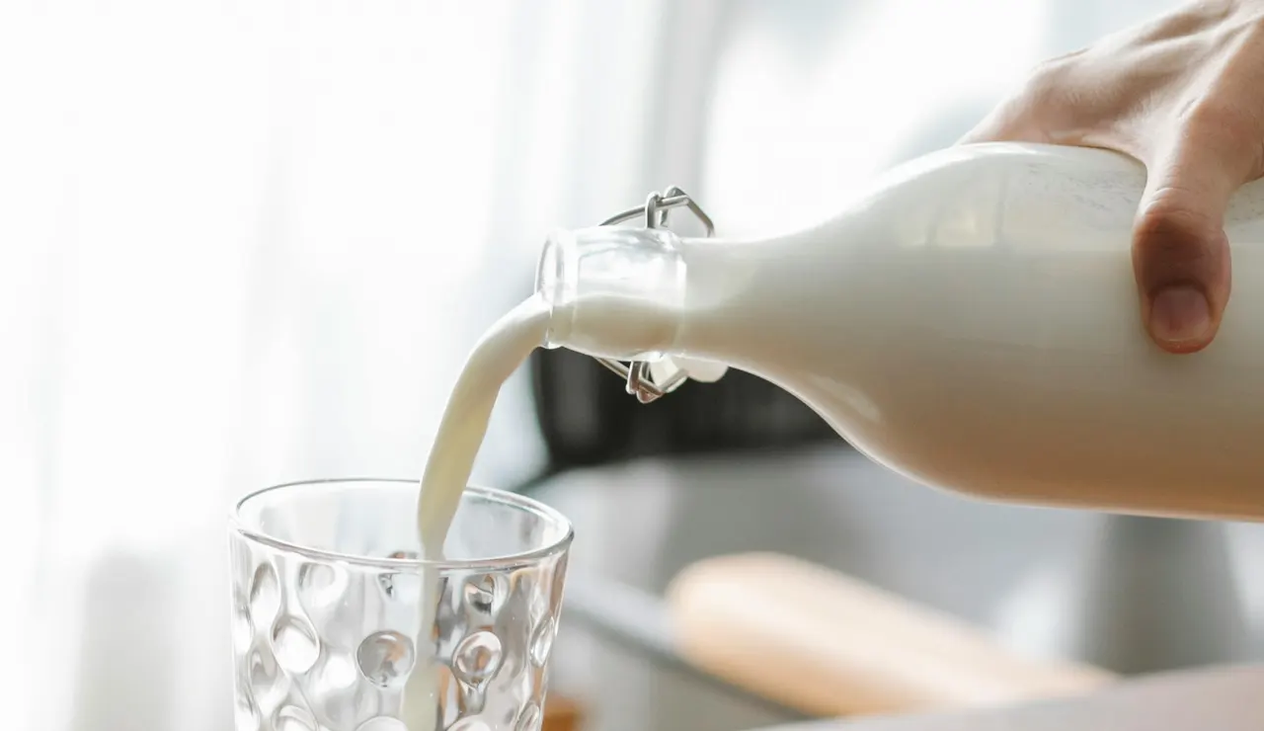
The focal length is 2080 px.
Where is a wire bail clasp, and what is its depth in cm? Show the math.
Location: (655, 221)
Edge pixels: (640, 401), (668, 189)
Apparent size = √((668 − 640)² + (401 − 189)²) = 214 px
Real size ≈ 5.3 cm
Depth = focal length × real size / apparent size = 2080 × 5.3 / 214 = 51.5 cm
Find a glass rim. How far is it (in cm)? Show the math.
Location: (411, 563)
Edge pixels: (229, 523), (573, 537)
Apparent size = √((573 − 229)² + (537 − 523)²) = 344 px
Real size ≈ 7.6 cm
Depth = focal length × real size / apparent size = 2080 × 7.6 / 344 = 46.0 cm
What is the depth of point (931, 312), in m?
0.479
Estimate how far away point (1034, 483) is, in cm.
48.6
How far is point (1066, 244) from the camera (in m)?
0.481
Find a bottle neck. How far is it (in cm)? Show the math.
Location: (658, 292)
Edge pixels: (536, 287), (784, 297)
Apparent size = √((784 − 536)² + (297 − 287)²) = 248 px
Real size ≈ 5.7 cm
Depth = focal length × real size / apparent size = 2080 × 5.7 / 248 = 47.8 cm
